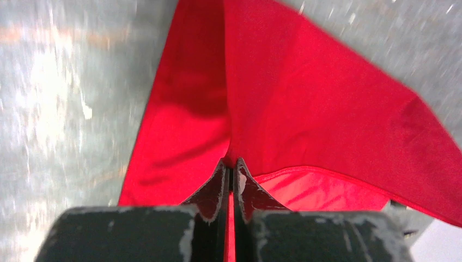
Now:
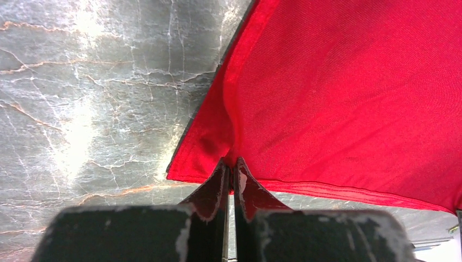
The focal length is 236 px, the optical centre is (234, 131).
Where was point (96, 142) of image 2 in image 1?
out of view
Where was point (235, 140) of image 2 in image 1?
moved
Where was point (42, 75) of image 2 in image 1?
out of view
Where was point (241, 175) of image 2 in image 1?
on the gripper
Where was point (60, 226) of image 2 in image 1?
on the gripper
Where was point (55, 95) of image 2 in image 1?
out of view
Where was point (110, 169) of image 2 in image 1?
out of view
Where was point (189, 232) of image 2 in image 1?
on the gripper
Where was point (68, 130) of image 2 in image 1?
out of view
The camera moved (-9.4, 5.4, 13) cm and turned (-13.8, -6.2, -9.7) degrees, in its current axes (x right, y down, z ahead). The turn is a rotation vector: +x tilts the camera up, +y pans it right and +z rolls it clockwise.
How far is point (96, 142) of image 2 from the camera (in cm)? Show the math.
Match in image 1: out of view, so can't triangulate
Depth ≈ 12.6 cm
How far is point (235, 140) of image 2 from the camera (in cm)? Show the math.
Match in image 1: it moved, so can't triangulate
Depth ≈ 14.3 cm
